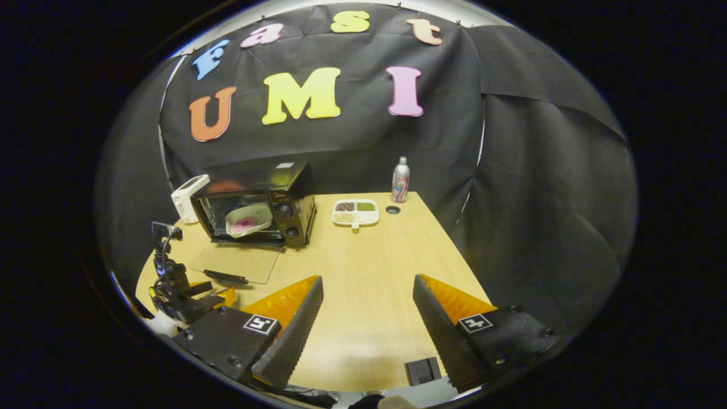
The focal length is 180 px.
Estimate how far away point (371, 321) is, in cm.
28.3
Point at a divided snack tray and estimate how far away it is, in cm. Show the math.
Pixel: (347, 216)
Edge pixels: (331, 214), (378, 214)
Apparent size = 378 - 331 = 47 px
Physical size ≈ 15.7 cm
Distance from the camera = focal length × physical size / apparent size = 180 × 15.7 / 47 = 60.1 cm
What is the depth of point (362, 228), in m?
0.556
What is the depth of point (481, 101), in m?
0.619
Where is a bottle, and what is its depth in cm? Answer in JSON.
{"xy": [400, 183], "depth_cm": 66.3}
